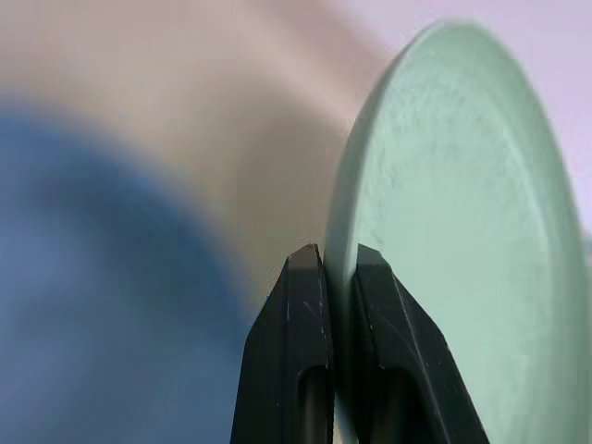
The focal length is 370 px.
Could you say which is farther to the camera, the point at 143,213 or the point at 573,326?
the point at 573,326

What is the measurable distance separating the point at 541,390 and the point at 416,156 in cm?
13.3

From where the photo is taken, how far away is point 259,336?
66 millimetres

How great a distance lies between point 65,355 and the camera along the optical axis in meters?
0.112

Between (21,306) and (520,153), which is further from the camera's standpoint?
(520,153)

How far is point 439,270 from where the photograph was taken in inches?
5.79

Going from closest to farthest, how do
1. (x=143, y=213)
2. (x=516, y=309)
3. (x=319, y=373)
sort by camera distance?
1. (x=319, y=373)
2. (x=143, y=213)
3. (x=516, y=309)

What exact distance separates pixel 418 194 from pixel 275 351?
0.326 ft

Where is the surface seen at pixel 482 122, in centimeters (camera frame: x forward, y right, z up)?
(17.2, 8.9, 4.8)

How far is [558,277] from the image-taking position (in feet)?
0.653

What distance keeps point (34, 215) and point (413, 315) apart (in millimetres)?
126

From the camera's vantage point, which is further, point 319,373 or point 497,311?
point 497,311

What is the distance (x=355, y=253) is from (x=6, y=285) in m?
0.108

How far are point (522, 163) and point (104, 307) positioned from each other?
0.210 metres

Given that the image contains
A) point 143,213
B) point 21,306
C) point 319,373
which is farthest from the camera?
point 143,213

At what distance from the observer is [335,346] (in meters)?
0.076

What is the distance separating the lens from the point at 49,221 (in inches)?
4.93

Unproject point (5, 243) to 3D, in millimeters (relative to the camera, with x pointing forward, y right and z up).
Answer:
(115, -93, -7)

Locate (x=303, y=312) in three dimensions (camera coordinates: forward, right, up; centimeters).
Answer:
(6.8, 0.1, -1.7)

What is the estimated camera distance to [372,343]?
0.207 feet

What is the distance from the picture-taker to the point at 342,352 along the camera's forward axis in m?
0.074

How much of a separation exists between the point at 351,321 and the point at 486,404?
0.121 m

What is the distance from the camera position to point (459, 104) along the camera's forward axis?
0.520 ft
